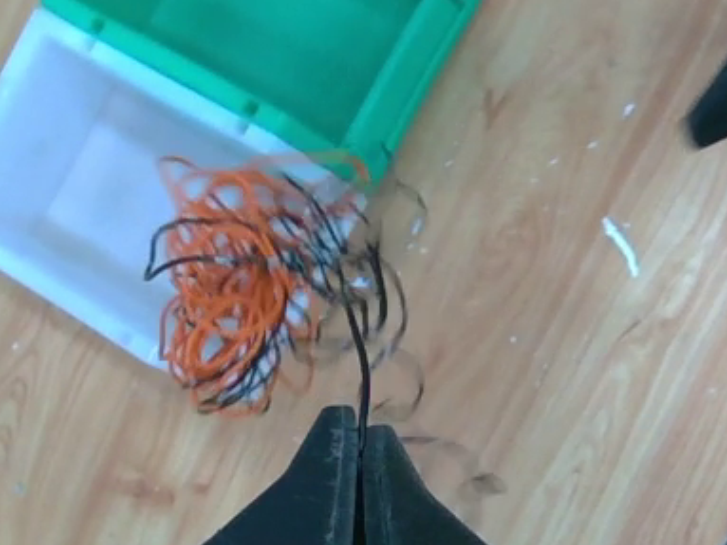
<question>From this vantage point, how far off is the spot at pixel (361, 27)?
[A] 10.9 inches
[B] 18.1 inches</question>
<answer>B</answer>
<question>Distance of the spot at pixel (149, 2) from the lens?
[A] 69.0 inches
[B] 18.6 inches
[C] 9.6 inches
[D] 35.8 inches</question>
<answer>B</answer>
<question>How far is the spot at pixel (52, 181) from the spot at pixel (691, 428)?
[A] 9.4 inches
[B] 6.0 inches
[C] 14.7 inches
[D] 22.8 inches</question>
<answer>C</answer>
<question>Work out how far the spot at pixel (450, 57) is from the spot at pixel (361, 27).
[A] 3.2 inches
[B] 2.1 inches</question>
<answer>B</answer>
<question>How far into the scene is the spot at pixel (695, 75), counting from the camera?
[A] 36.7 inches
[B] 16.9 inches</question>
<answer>B</answer>
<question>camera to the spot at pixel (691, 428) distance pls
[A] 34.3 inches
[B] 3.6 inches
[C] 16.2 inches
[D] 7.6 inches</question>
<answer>C</answer>
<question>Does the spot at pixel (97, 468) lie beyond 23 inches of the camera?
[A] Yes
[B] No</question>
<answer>B</answer>
